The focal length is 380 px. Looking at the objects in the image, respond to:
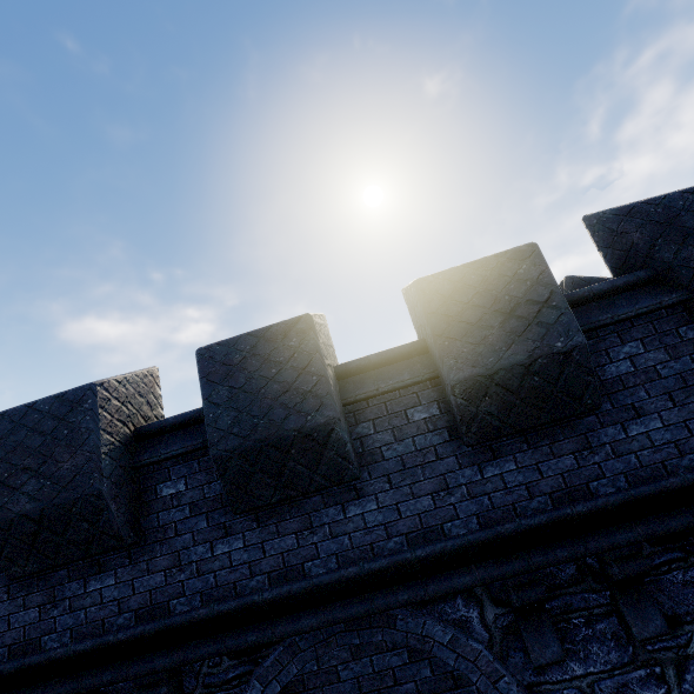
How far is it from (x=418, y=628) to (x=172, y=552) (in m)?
2.75

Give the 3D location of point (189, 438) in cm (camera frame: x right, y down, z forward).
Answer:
(-182, 107, 440)

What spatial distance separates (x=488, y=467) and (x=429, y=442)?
0.64 meters

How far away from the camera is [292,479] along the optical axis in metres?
3.77

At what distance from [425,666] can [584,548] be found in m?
2.70

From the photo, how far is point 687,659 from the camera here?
11.3ft

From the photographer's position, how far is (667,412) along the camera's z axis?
145 inches

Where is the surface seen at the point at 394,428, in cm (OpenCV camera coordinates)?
(53, 90, 408)

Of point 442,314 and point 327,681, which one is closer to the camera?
point 442,314

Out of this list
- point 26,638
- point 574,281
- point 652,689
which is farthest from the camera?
point 574,281

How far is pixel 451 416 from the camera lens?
13.2ft

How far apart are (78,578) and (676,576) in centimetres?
634

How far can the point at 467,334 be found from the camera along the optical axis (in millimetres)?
3739

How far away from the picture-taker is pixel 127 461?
436 cm

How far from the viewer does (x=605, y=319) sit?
3.96m

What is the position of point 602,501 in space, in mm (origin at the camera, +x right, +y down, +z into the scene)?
(2454, 1489, 3486)

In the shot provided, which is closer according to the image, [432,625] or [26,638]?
[432,625]

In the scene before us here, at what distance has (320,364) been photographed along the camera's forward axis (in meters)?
3.89

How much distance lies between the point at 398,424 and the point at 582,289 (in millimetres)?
2583

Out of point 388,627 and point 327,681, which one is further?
point 327,681

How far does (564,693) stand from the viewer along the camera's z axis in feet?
11.5

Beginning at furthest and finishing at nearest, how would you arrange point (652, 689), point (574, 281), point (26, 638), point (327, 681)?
point (574, 281), point (327, 681), point (26, 638), point (652, 689)

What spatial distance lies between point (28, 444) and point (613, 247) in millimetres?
7041
